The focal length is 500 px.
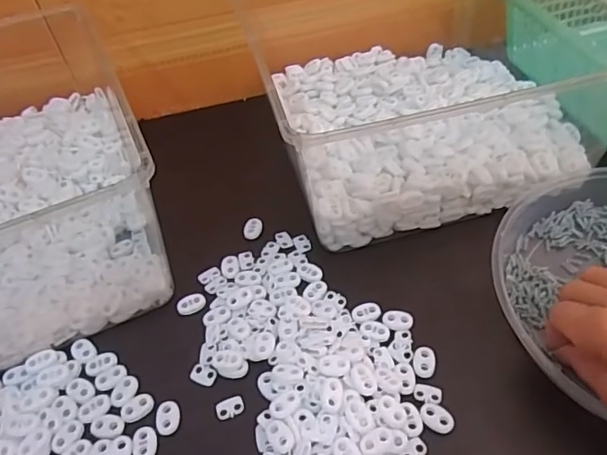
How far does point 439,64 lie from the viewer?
0.587 meters

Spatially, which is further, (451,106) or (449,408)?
(451,106)

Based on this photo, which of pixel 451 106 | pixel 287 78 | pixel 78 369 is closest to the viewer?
pixel 78 369

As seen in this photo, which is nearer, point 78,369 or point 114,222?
point 78,369

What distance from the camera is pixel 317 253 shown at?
1.436 feet

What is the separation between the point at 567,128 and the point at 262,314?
0.327m

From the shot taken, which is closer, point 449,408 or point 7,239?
point 449,408

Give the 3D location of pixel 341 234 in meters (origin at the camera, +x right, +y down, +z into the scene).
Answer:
(0.032, 0.006, 0.421)

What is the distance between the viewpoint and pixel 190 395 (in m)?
0.361

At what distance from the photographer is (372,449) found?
314 mm

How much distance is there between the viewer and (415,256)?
423 millimetres

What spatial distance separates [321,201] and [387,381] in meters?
0.147

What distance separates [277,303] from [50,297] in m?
0.178

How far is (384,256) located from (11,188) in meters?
0.335

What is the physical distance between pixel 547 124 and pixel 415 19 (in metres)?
0.252

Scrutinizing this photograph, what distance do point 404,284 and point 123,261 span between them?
238 mm

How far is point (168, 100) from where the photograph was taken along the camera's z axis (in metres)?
0.599

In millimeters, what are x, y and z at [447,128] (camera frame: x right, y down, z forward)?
(132, -90, 457)

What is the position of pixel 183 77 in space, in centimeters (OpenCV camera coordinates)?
(-13.9, -17.4, 58.9)

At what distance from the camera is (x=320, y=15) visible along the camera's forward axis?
0.617 metres

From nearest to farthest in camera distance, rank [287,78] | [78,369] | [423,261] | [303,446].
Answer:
[303,446]
[78,369]
[423,261]
[287,78]

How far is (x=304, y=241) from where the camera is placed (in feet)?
1.476

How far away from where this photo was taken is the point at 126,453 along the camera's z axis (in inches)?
13.21
